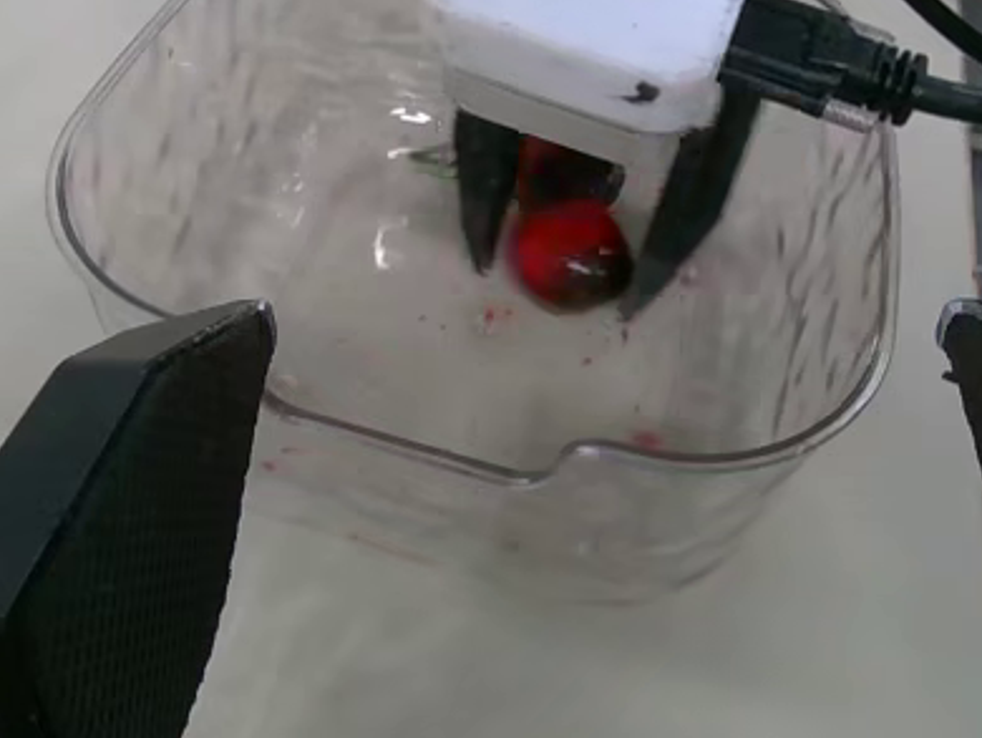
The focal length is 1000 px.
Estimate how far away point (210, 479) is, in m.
0.08
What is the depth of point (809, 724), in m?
0.20
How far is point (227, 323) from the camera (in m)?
0.09
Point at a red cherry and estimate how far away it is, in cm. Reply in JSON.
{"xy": [565, 248], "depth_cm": 25.1}
